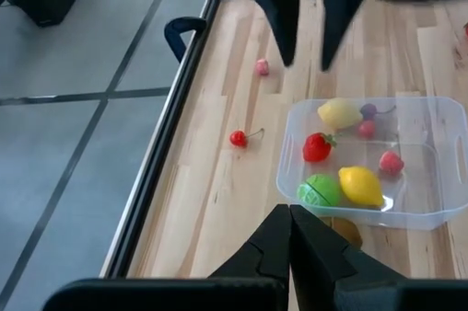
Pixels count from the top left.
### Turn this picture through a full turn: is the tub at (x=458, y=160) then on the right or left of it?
Right.

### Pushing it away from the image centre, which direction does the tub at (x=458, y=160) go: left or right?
Right.

